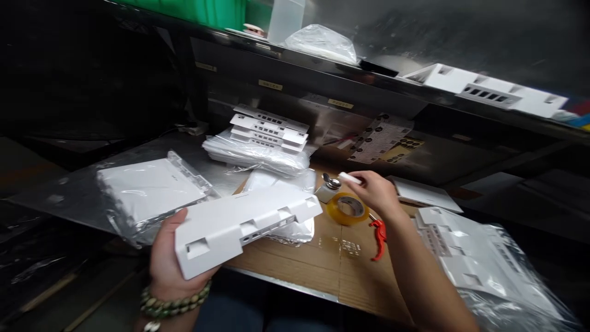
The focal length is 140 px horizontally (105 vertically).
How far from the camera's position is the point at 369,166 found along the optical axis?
0.596m

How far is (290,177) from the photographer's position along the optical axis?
478 millimetres

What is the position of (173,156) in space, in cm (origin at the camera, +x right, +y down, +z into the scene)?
(-37.0, -4.5, 44.5)

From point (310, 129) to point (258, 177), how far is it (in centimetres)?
35.0

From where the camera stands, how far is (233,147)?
1.401 ft

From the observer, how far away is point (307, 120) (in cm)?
57.6

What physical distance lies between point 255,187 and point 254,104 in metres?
0.418

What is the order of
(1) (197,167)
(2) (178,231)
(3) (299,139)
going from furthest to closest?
(1) (197,167), (3) (299,139), (2) (178,231)

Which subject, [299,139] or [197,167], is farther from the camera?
[197,167]

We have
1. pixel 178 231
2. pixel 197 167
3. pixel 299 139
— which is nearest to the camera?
pixel 178 231

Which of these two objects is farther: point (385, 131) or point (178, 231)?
point (385, 131)

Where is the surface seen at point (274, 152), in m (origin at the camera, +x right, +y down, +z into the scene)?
(-0.057, -0.058, 0.443)

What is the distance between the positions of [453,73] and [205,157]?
66.3 centimetres

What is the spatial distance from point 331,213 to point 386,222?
0.542 ft

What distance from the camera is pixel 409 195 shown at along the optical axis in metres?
0.508

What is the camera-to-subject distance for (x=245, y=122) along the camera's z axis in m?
0.423

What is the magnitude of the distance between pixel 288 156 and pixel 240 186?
7.39 inches

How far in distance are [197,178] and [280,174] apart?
233 millimetres

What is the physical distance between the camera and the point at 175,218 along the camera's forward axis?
20.5cm

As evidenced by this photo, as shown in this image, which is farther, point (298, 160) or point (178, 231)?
point (298, 160)

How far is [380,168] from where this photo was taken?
593 millimetres

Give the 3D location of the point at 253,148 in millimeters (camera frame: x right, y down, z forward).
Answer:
(-118, -75, 432)

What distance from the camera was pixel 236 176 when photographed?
0.472 metres
